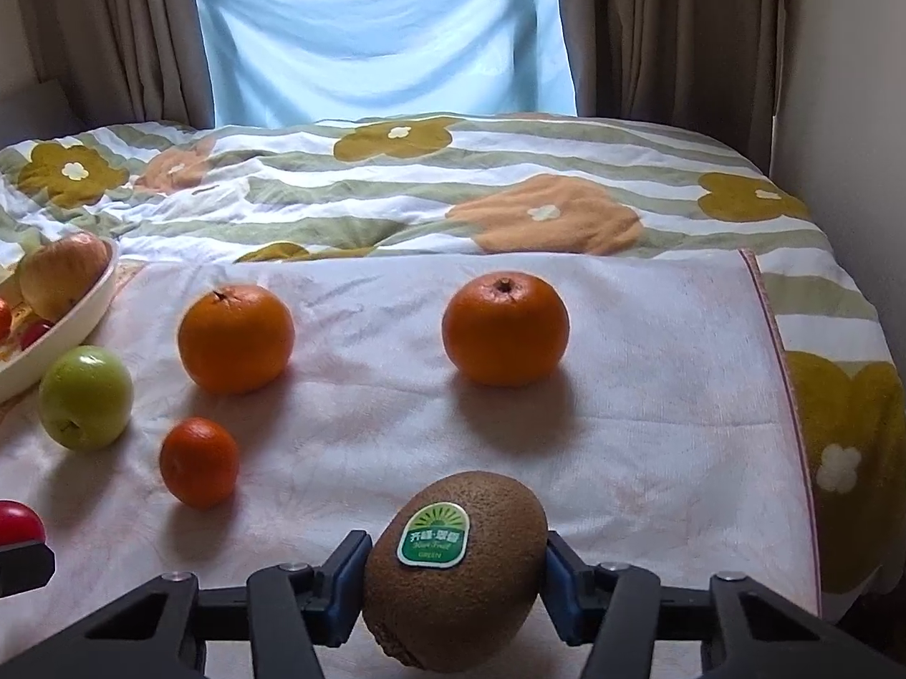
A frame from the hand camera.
[request] If depth keying removed only the more distant of the green apple and the brown kiwi, would the brown kiwi stay in the picture?
[reply] yes
[request] Suppose the green apple and the brown kiwi were shifted, keeping their distances from the camera, so it looked straight through both. Which would be at the back, the green apple or the brown kiwi?
[reply] the green apple
[request] Using clock directions with 12 straight ahead, is the green apple nearer 3 o'clock or 9 o'clock for someone behind the camera facing the same way?
[reply] 9 o'clock
[request] The green apple would fall on which page of a book spread, left or right, if the image is printed mirrored?
[reply] right
[request] Would rotating the camera to the right push the pale cloth at (659, 451) further from the centre of view?
[reply] no
[request] With 12 o'clock as straight ahead, which is closer to the direction of the pale cloth at (659, 451) for a viewer in front of the camera looking back at it: 9 o'clock or 3 o'clock?
[reply] 9 o'clock
